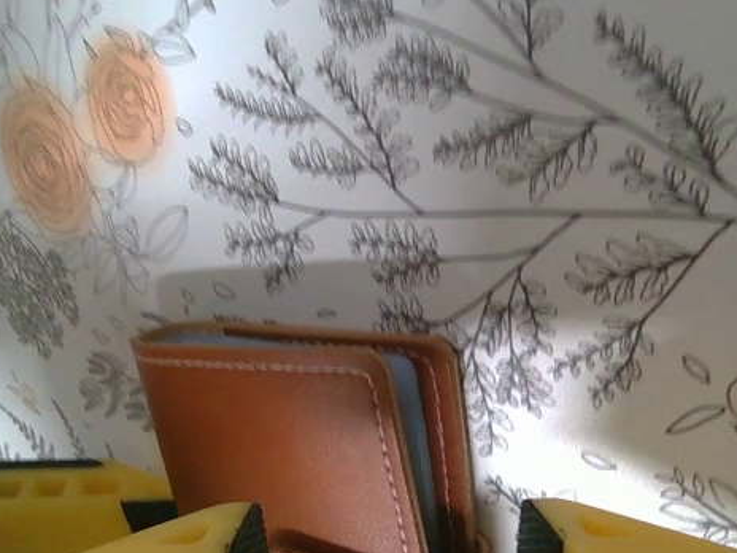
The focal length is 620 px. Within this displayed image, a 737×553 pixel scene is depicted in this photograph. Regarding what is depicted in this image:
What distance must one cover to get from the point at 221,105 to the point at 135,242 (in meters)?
0.05

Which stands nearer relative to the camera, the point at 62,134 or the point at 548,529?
the point at 548,529

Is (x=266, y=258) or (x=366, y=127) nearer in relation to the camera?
(x=366, y=127)

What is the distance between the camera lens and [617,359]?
0.10 m

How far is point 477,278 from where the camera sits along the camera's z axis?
4.16 inches

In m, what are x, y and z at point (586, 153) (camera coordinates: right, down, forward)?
(0.032, -0.018, 0.090)

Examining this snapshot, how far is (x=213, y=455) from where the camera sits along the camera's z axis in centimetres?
13.1

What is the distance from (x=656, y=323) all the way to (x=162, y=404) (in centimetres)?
10.1

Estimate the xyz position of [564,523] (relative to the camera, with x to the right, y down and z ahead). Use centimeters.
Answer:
(2.5, 3.2, 7.8)

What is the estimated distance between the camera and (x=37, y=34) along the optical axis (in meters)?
0.15

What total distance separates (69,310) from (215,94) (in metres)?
0.09

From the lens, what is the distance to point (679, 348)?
90 millimetres

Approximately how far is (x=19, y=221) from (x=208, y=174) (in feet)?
0.28

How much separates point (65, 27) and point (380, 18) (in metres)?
0.09

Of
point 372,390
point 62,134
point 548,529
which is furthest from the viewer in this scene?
point 62,134

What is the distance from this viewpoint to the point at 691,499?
0.10 m

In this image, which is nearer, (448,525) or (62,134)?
(448,525)

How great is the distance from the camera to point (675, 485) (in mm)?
96

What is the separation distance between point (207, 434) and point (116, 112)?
0.08 m

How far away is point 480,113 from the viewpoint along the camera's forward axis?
0.10m

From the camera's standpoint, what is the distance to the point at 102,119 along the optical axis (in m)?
0.15

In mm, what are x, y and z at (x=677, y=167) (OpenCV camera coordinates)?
(42, -15, 84)

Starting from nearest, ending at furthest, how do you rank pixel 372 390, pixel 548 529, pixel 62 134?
pixel 548 529, pixel 372 390, pixel 62 134
